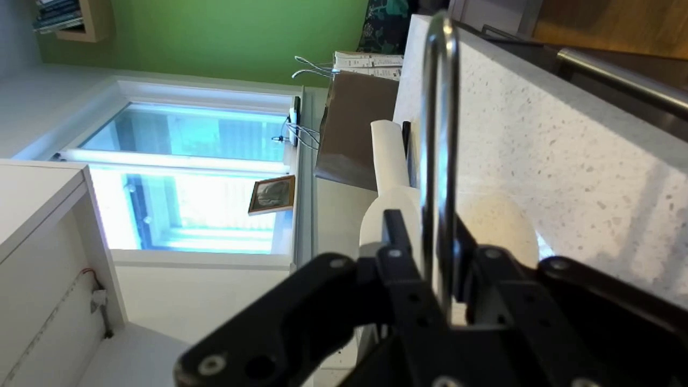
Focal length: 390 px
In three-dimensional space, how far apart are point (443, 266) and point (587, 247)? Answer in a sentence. A straight line from point (443, 266) to point (587, 247) would be 0.12 m long.
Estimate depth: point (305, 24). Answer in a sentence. Looking through the camera, point (305, 24) is about 2.18 m away.
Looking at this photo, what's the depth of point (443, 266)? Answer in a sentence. Measured from the camera, point (443, 266) is 0.14 m away.
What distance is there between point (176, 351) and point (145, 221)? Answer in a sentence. The straight-line distance between point (176, 351) and point (145, 221) is 1.03 m.
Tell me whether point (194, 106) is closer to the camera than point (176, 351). no
